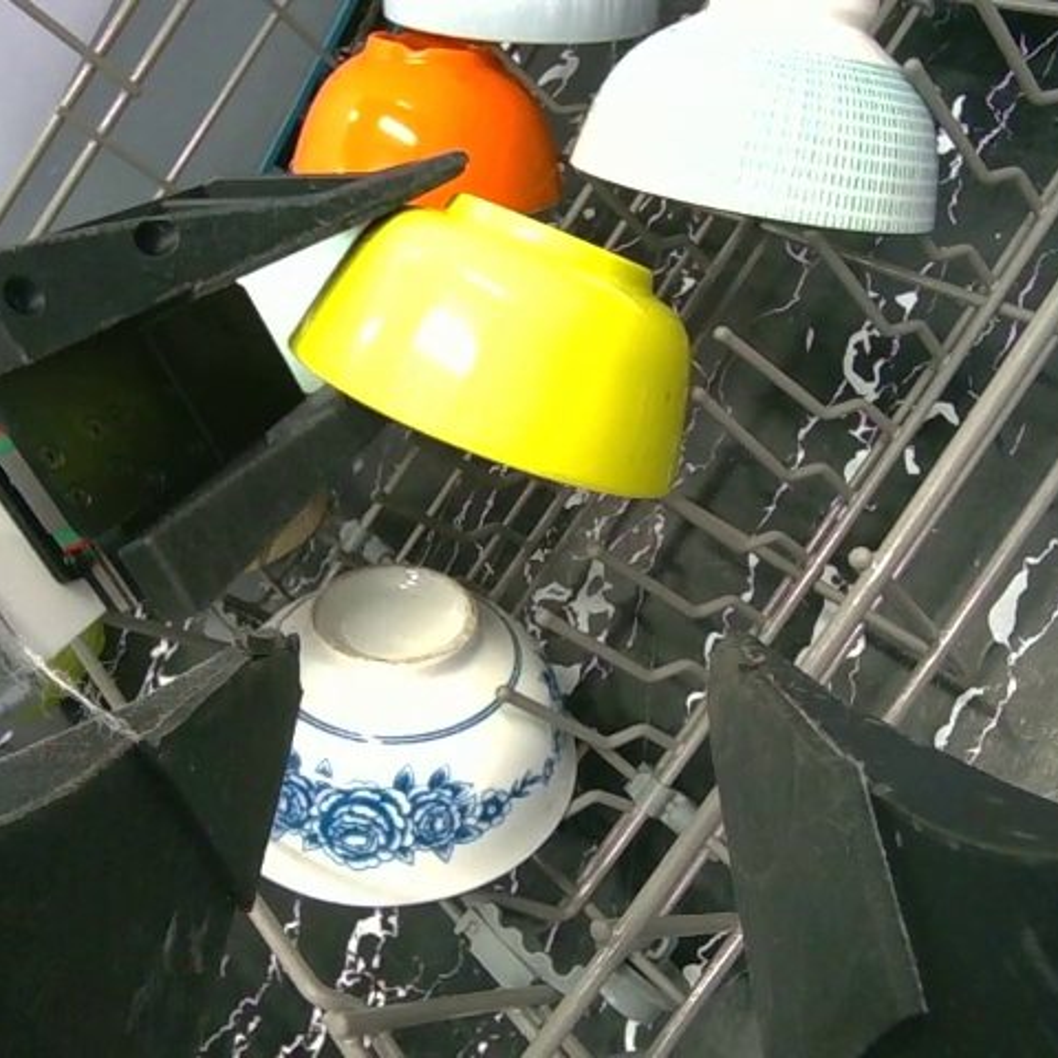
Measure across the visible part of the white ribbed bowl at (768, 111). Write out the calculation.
True span ≈ 9.6 cm
Opposite edges: (587, 116), (931, 116)
Span in pixels = 931 - 587 = 344 px
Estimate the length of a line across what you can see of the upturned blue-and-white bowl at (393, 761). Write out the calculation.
True span ≈ 9.5 cm
Opposite edges: (411, 905), (440, 573)
Span in pixels = √((440 - 411)² + (905 - 573)²) = 333 px
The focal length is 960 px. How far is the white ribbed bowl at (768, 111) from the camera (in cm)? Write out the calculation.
Depth = focal length · true span / span in pixels = 960 · 9.6 / 344 = 26.8 cm
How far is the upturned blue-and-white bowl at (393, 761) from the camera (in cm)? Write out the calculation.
Depth = focal length · true span / span in pixels = 960 · 9.5 / 333 = 27.4 cm
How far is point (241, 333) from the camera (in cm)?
25.6
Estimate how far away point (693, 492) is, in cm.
39.4
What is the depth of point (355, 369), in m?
0.218
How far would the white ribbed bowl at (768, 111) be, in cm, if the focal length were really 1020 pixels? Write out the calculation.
Depth = focal length · true span / span in pixels = 1020 · 9.6 / 344 = 28.5 cm
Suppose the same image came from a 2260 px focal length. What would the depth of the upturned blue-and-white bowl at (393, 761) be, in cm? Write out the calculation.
Depth = focal length · true span / span in pixels = 2260 · 9.5 / 333 = 64.5 cm
